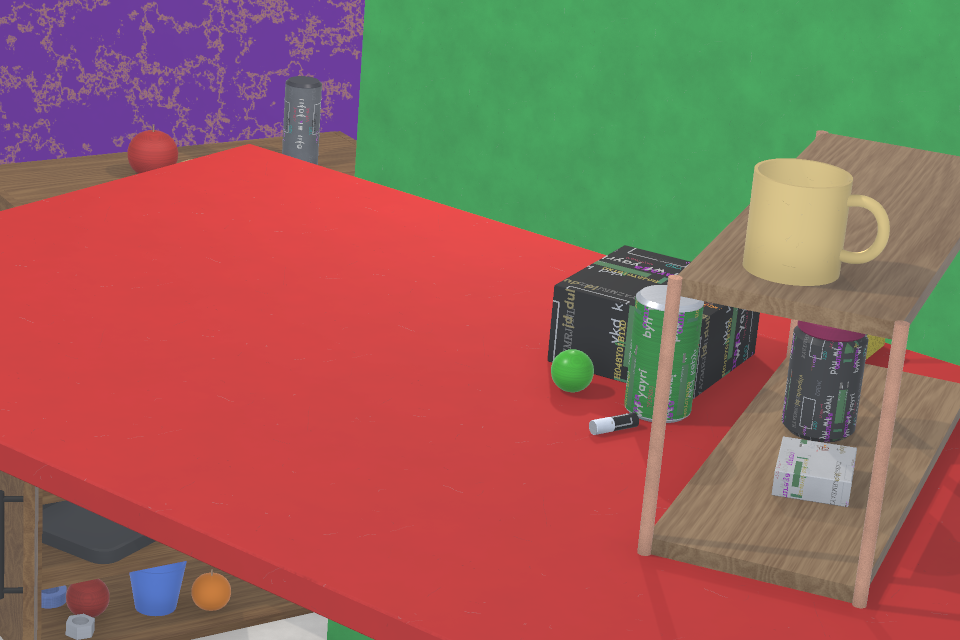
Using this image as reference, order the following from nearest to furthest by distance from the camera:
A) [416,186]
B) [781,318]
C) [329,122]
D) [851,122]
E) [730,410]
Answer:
[730,410] < [781,318] < [851,122] < [416,186] < [329,122]

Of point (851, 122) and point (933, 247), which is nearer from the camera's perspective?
point (933, 247)

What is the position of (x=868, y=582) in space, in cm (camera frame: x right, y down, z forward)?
(32.1, 21.7, 190.2)

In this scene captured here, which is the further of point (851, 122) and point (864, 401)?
point (851, 122)

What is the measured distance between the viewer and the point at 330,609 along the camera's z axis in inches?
73.92

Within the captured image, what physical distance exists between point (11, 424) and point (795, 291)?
74.0cm

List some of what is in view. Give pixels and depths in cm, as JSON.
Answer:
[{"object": "ball", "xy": [572, 370], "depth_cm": 227.1}, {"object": "mug", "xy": [804, 222], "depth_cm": 186.9}]

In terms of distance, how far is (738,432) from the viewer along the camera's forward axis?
2195mm

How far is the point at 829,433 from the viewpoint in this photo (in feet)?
7.152

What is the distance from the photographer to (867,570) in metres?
1.897

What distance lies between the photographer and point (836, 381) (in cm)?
216.1

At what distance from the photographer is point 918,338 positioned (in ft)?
8.988

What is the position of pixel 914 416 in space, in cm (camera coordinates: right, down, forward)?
(42.7, 9.5, 226.6)

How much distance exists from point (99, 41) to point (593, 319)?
306.7 cm

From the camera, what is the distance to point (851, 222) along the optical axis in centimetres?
205.8

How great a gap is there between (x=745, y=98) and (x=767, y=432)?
0.713 metres

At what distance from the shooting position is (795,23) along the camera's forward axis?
2.737 m

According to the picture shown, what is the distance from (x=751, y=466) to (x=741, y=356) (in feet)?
0.957
